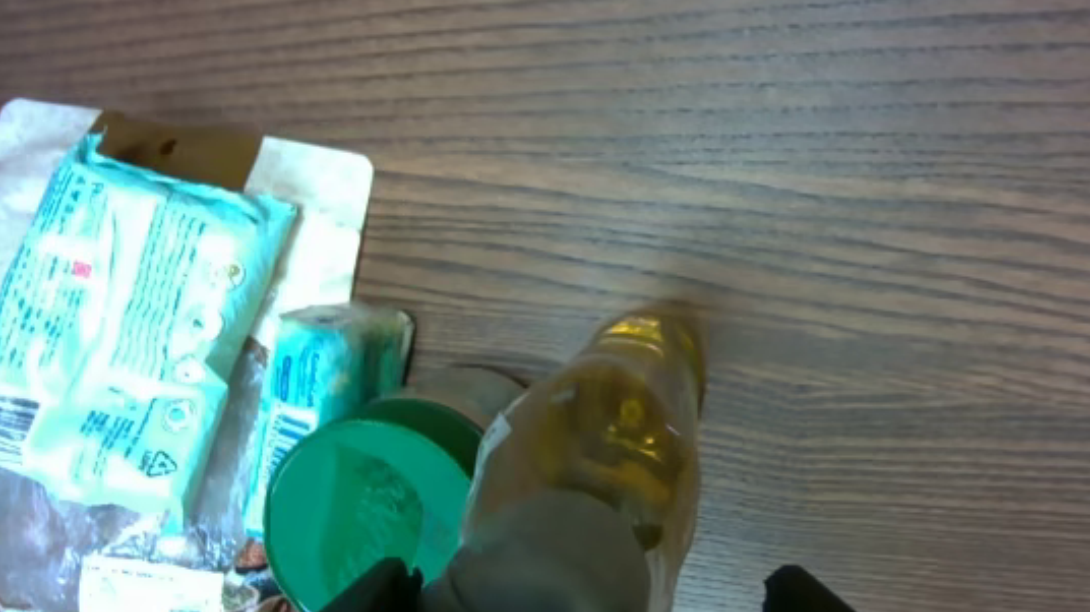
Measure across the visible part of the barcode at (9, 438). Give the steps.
Real size ≈ 2.2 cm
Edges: (6, 461), (15, 397)
Apparent size = √((15 - 6)² + (461 - 397)²) = 65 px
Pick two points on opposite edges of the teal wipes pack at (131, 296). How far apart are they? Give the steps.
Real size ≈ 11.9 cm
Edges: (58, 497), (174, 180)
Apparent size = √((174 - 58)² + (497 - 180)²) = 338 px
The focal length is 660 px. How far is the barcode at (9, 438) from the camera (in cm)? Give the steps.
Depth = focal length × real size / apparent size = 660 × 2.2 / 65 = 22.3 cm
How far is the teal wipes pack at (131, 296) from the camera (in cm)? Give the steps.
Depth = focal length × real size / apparent size = 660 × 11.9 / 338 = 23.2 cm
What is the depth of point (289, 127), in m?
0.247
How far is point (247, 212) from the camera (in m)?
0.229
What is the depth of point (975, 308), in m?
0.222
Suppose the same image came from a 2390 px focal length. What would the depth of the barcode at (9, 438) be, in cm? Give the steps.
Depth = focal length × real size / apparent size = 2390 × 2.2 / 65 = 80.9 cm
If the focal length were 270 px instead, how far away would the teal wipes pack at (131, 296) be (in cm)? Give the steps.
Depth = focal length × real size / apparent size = 270 × 11.9 / 338 = 9.5 cm
